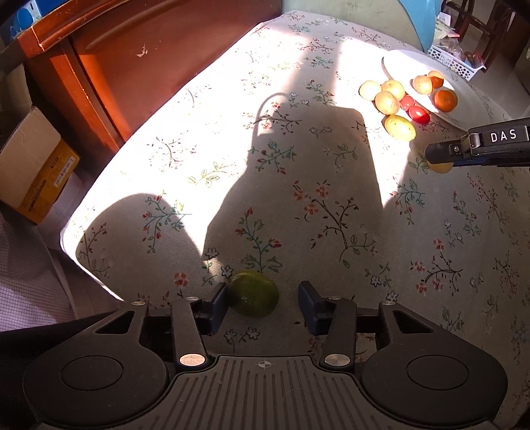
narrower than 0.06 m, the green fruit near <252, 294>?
Yes.
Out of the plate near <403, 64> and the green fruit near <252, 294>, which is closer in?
The green fruit.
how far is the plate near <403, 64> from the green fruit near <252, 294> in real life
Approximately 0.417 m.
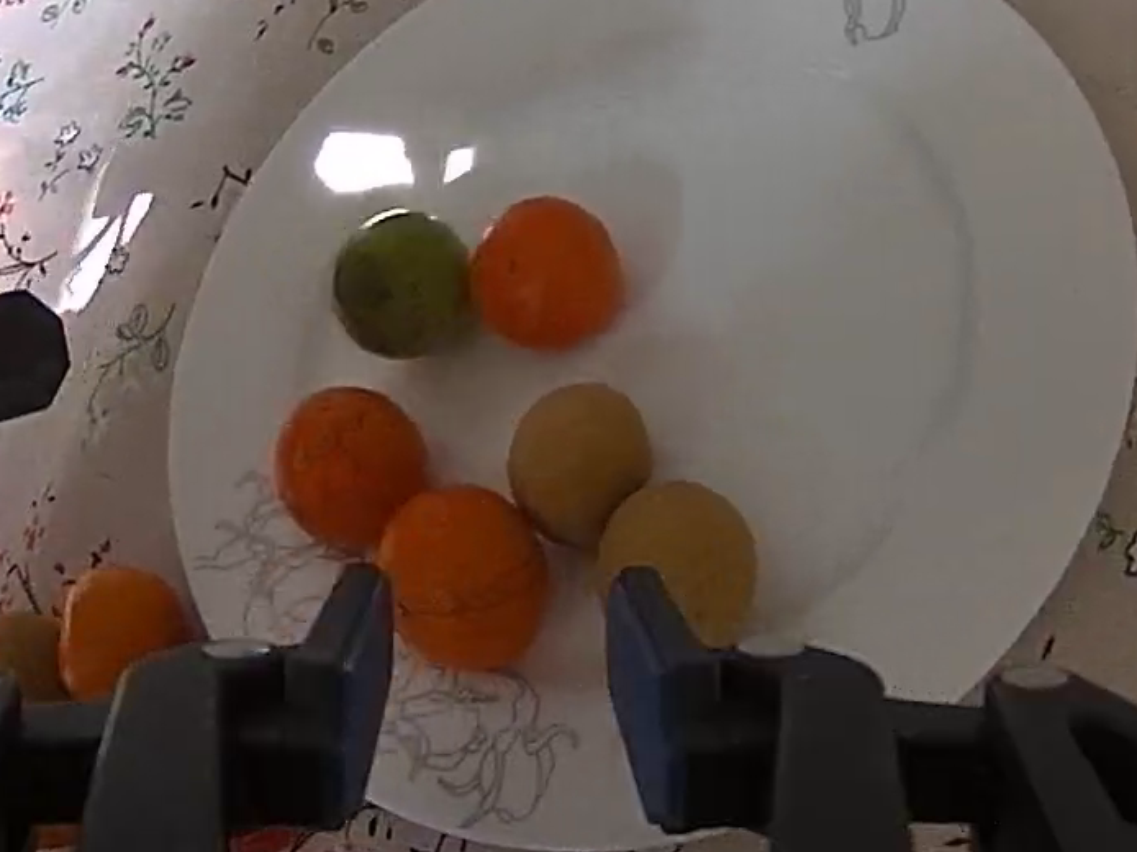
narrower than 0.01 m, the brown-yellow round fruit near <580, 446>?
No.
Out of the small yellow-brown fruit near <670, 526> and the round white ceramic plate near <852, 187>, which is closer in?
The small yellow-brown fruit.
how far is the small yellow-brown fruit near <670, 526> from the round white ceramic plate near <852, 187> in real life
Approximately 0.082 m.
